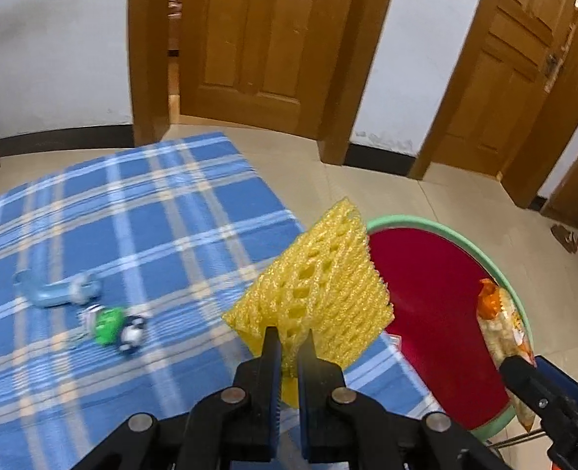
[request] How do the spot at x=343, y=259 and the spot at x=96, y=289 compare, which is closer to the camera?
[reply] The spot at x=343, y=259
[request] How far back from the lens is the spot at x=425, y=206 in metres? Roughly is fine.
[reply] 1.30m
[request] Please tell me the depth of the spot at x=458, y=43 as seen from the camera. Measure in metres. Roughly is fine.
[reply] 0.93m
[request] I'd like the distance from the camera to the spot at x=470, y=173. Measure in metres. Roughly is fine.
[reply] 1.67m
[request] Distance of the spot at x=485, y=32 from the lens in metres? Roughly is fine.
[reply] 0.86m
